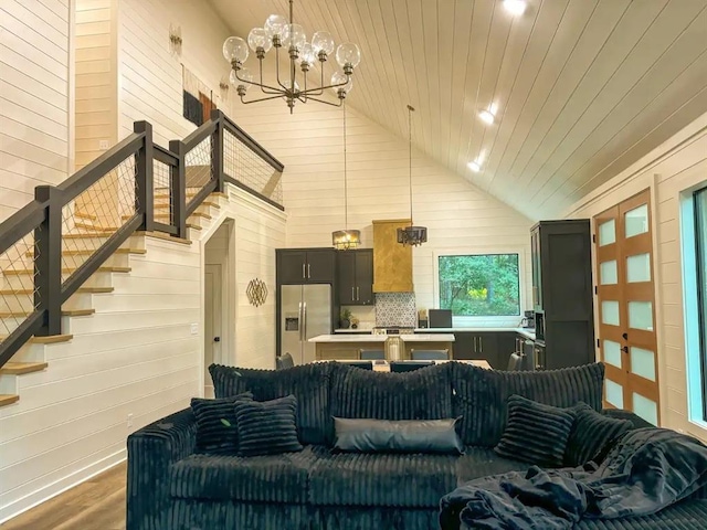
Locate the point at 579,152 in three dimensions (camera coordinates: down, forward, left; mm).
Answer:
(-1039, 4559, -2094)

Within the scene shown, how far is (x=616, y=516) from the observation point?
1858mm

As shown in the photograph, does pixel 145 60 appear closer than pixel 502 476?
No

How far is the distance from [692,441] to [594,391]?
941 millimetres

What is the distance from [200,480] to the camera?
2.72 m

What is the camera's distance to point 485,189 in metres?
8.38

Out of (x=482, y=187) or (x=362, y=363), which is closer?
(x=362, y=363)

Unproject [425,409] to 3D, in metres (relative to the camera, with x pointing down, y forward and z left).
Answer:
(0.92, 3.15, -0.46)

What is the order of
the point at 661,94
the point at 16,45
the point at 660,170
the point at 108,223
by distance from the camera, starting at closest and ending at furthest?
1. the point at 661,94
2. the point at 660,170
3. the point at 16,45
4. the point at 108,223

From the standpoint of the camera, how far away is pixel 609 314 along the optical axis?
5180 mm

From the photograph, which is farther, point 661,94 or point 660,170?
point 660,170

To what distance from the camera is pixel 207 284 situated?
23.2 feet

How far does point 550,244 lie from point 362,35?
3202 millimetres

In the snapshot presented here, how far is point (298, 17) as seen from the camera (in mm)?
6363

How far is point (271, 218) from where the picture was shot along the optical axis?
8320mm

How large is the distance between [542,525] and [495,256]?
23.6 feet

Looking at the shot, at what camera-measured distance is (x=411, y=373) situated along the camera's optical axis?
3.27 metres

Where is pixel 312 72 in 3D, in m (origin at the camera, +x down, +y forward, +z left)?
(-3.49, 8.91, 0.75)

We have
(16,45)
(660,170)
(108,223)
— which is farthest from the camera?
(108,223)

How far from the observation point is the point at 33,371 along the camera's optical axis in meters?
3.37

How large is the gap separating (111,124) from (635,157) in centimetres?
562

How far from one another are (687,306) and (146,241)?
4.45 m

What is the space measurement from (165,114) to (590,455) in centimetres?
660
